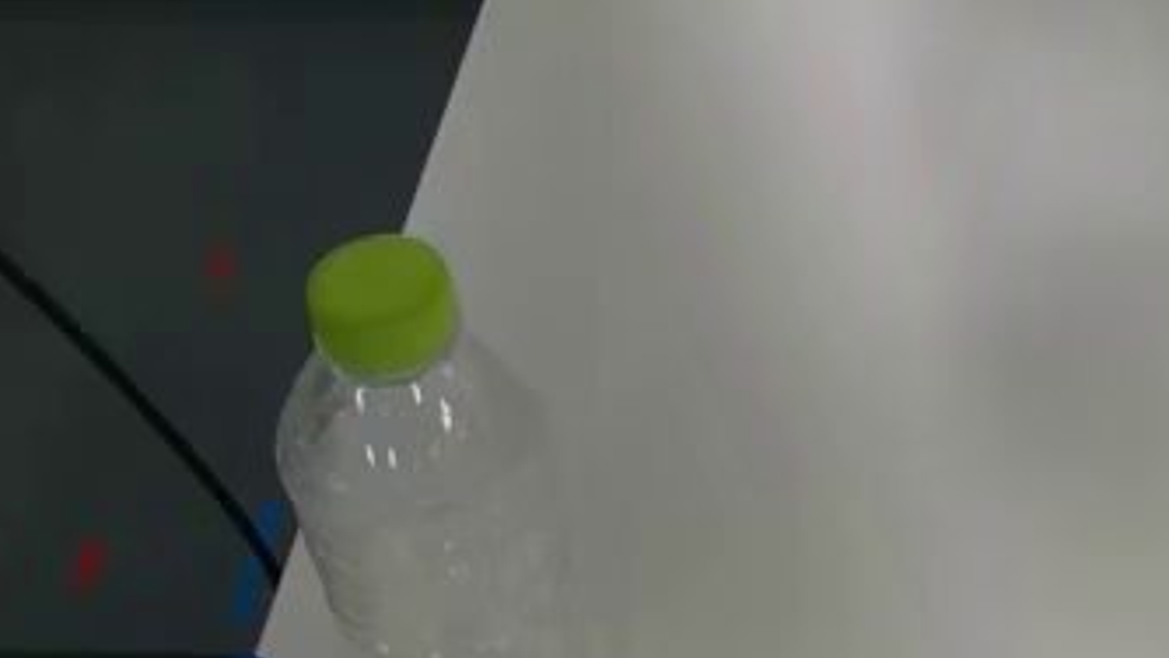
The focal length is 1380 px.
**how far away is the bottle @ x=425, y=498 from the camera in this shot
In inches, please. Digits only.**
12.3

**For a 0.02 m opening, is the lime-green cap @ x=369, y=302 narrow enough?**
No

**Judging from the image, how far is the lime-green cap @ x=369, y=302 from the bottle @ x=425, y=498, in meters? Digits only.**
0.049

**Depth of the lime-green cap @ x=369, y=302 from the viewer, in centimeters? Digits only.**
29.4

